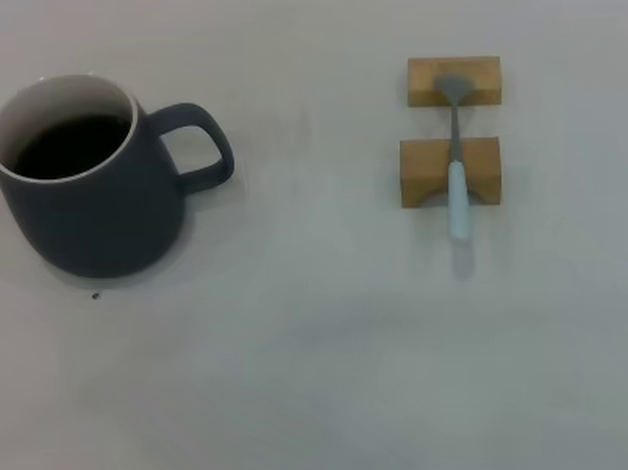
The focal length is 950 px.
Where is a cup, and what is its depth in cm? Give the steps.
Location: (103, 220)
Edge pixels: (31, 243), (142, 110)
Size in the image = √((142 − 31)² + (243 − 110)²) = 173 px
Actual size ≈ 10.1 cm
Distance from the camera = focal length × actual size ÷ size in the image = 950 × 10.1 ÷ 173 = 55.5 cm
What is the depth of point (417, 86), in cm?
62.2
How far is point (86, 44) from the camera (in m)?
0.661
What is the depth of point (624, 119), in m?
0.623
